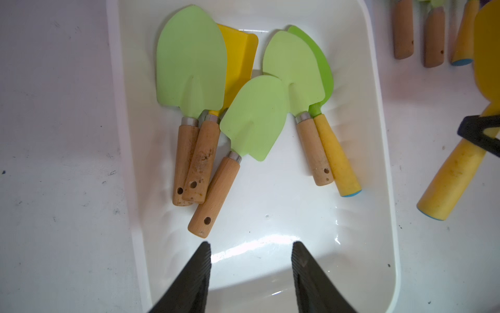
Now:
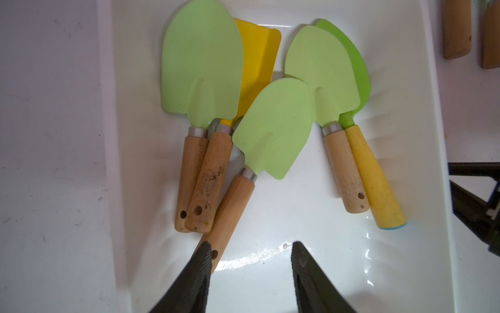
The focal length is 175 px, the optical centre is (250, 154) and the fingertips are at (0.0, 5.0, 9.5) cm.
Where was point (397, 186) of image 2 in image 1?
[354, 162]
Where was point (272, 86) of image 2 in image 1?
[252, 82]
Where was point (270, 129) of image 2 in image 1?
[252, 119]
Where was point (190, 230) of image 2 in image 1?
[187, 200]
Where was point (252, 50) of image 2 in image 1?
[234, 52]
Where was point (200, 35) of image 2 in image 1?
[190, 39]
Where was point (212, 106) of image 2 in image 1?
[201, 99]
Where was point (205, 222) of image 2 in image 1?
[199, 193]
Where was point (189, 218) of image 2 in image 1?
[186, 190]
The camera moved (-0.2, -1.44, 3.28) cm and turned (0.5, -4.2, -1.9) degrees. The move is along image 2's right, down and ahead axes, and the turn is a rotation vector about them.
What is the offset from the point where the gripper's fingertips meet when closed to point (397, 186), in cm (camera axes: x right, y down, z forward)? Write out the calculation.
In image 1: (354, 162)
Lens distortion: small
Corrected for the turn = (354, 162) rotated by (-0.5, 4.2, 1.9) degrees = (372, 168)
Shift in x = 372 - 397 = -25 px
Pixels from centre = 372 - 250 = 122 px
Depth = (focal length · move right - pixels from centre · move ahead) / shift = (175 · (-0.2) - 122 · 3.28) / (-25) = (-35 - 400.16) / (-25) = -435.16 / (-25) = 17.4 cm
Right of the camera ≈ 14.6 cm
Down from the camera ≈ 3.0 cm
Offset = (right, down, depth) - fingertips = (14.6, 3.0, 17.4) - (0.0, 5.0, 9.5) = (14.6, -2.0, 7.9) cm
Is that point where the fingertips would close? no
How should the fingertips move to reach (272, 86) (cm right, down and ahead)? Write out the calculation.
In image 1: (252, 82)
Lens distortion: small
Corrected for the turn = (252, 82) rotated by (-0.5, 4.2, 1.9) degrees = (267, 84)
Shift in x = 267 - 272 = -5 px, too small to triangulate
Estimated depth ≈ 17.0 cm
Right of the camera ≈ 2.1 cm
Down from the camera ≈ -6.1 cm
Offset = (right, down, depth) - fingertips = (2.1, -6.1, 17.0) - (0.0, 5.0, 9.5) = (2.1, -11.1, 7.5) cm
Is that point where the fingertips would close? no
